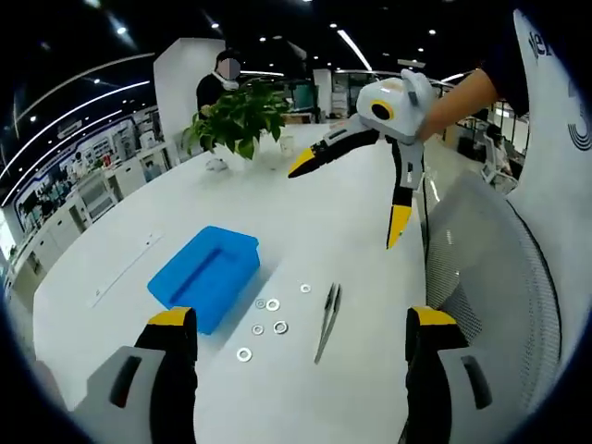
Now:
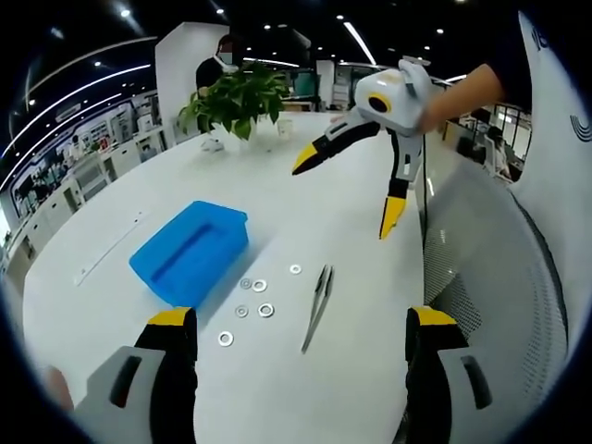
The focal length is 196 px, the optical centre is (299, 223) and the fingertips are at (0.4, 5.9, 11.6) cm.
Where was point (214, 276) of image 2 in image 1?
[230, 298]
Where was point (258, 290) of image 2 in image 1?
[272, 310]
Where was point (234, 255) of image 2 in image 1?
[247, 278]
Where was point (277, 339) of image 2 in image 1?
[292, 352]
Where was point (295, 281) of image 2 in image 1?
[306, 299]
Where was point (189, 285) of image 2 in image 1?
[206, 306]
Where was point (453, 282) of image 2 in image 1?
[455, 292]
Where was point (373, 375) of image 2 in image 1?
[379, 380]
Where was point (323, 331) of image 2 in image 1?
[333, 343]
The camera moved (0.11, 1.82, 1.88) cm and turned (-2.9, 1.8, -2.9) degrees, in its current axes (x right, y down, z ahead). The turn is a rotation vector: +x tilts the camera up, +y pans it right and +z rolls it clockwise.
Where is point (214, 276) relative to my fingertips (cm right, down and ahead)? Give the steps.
Same point in image 1: (230, 298)
Lens distortion: small
Corrected for the turn = (230, 298) rotated by (2.9, -1.8, 2.9) degrees = (221, 284)
Shift in y = 284 - 276 = 8 px, too small to triangulate
Depth ≈ 23.5 cm
Right of the camera ≈ -11.3 cm
Down from the camera ≈ 6.9 cm
Offset = (right, down, depth) - fingertips = (-11.3, 6.9, 23.5) - (0.4, 5.9, 11.6) = (-11.7, 1.0, 11.9) cm
Would the fingertips close on that exact spot? no
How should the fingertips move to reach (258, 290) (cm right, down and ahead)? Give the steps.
Same point in image 1: (272, 310)
Lens distortion: small
Corrected for the turn = (272, 310) rotated by (2.9, -1.8, 2.9) degrees = (262, 297)
Shift in y = 297 - 290 = 7 px, too small to triangulate
Depth ≈ 23.5 cm
Right of the camera ≈ -5.2 cm
Down from the camera ≈ 8.6 cm
Offset = (right, down, depth) - fingertips = (-5.2, 8.6, 23.5) - (0.4, 5.9, 11.6) = (-5.6, 2.7, 11.9) cm
Would the fingertips close on that exact spot? no
